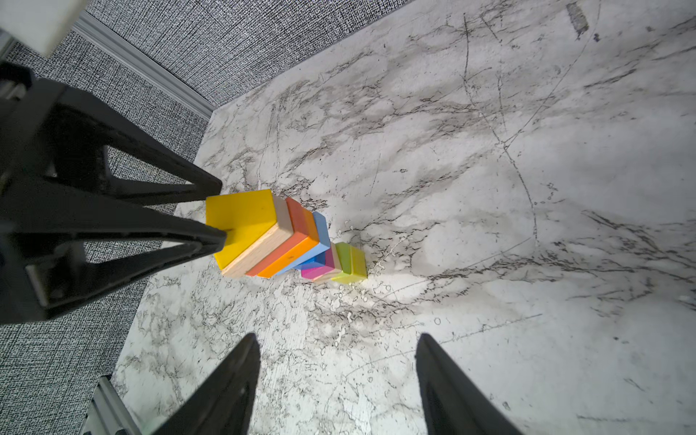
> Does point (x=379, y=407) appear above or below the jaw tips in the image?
Below
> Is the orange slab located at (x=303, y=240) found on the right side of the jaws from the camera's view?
No
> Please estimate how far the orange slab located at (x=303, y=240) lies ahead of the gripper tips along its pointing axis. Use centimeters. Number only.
8.6
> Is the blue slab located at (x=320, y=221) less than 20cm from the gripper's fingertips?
Yes
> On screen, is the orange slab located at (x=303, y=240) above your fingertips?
Yes
